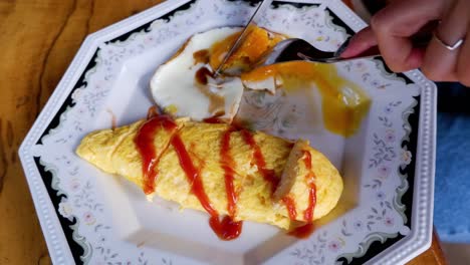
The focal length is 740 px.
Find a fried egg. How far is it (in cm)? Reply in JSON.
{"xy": [198, 67], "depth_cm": 45.2}
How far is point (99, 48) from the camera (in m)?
0.455
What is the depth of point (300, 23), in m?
0.460
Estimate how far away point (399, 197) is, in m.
0.384
